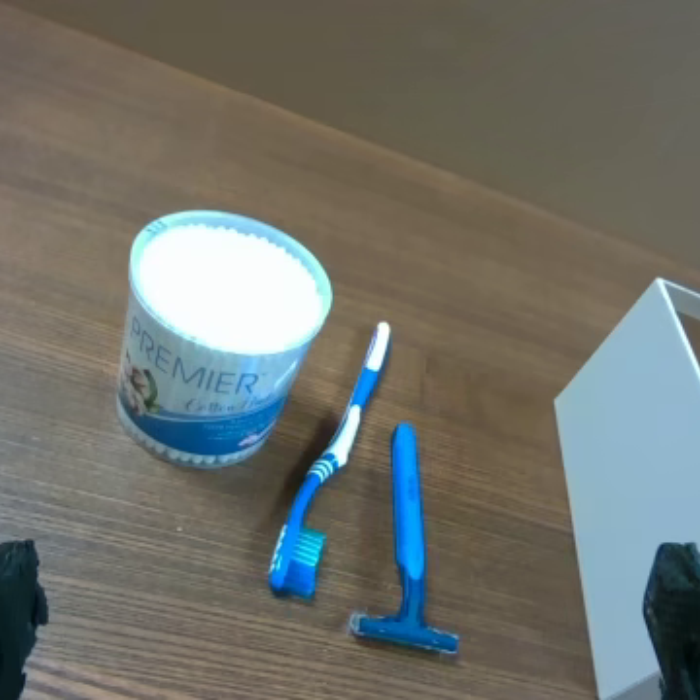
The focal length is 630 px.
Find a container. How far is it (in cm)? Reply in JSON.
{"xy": [201, 389], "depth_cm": 23.8}
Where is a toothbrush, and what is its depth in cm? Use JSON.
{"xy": [300, 543], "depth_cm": 25.4}
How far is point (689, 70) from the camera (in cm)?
52.6
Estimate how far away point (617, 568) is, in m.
0.295
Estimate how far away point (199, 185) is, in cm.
43.5
